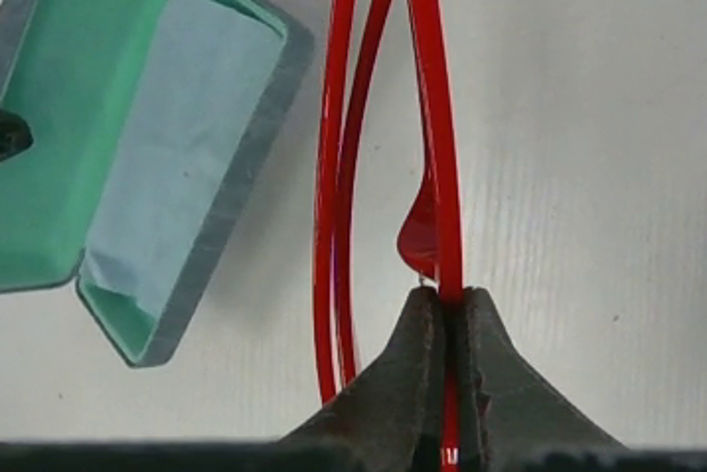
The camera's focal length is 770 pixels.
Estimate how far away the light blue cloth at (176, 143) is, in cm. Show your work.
Real span ≈ 13.4 cm
Endpoints: (117, 293), (230, 11)
Span in pixels = √((230 − 117)² + (293 − 11)²) = 304 px
Depth = focal length × real span / span in pixels = 770 × 13.4 / 304 = 33.9 cm
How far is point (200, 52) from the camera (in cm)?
31.2
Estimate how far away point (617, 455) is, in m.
0.034
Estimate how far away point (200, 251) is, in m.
0.321
